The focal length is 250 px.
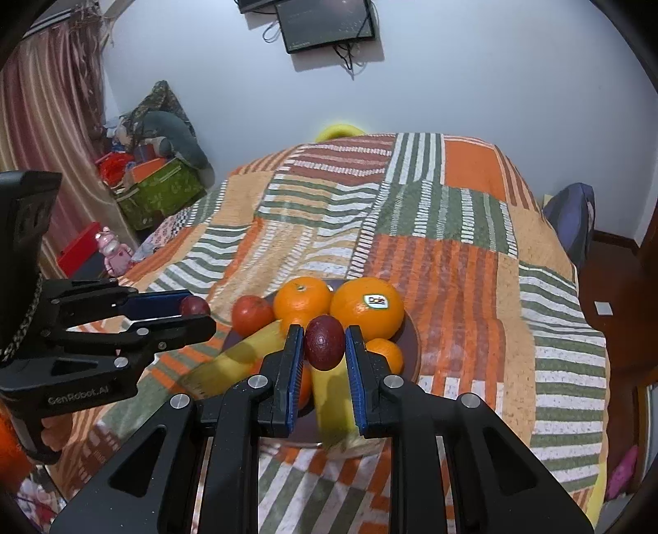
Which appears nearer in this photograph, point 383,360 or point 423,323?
point 383,360

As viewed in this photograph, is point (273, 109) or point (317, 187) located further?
point (273, 109)

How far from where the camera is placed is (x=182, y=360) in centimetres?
25.4

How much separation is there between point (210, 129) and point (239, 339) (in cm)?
147.0

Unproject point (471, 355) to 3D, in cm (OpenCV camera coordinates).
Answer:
(13.2, 7.4, 18.8)

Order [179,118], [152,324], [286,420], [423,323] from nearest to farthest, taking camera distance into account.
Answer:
[286,420] < [152,324] < [423,323] < [179,118]

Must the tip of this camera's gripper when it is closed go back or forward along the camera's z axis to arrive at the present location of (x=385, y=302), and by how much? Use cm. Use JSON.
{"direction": "forward", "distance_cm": 7.7}

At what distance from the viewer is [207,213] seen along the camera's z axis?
49.6 cm

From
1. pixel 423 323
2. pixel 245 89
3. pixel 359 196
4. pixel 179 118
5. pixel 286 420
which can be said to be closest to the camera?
pixel 286 420

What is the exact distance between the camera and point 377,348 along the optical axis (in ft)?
0.618

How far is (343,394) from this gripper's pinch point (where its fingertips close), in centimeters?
5.2

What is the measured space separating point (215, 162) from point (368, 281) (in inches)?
61.07

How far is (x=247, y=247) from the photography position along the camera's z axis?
390 mm

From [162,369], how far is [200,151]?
1434 mm

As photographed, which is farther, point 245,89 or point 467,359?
point 245,89

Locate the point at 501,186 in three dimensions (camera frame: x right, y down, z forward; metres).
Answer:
(0.311, -0.148, 0.341)

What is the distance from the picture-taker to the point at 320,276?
0.318 meters

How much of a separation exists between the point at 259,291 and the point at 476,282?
0.895ft

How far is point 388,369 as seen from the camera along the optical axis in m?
0.085

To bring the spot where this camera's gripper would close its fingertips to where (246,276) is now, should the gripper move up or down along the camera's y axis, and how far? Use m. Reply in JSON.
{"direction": "up", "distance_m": 0.031}

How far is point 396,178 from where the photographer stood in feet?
1.298

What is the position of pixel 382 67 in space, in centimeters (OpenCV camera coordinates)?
(26.5, -88.0, 80.8)

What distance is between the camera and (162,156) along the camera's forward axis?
1192mm

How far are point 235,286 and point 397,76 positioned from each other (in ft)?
3.563

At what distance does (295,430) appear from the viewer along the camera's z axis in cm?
17.0

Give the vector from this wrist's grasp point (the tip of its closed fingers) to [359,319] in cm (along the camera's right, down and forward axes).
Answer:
(3.0, 0.3, 7.8)

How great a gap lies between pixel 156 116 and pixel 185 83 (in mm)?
263
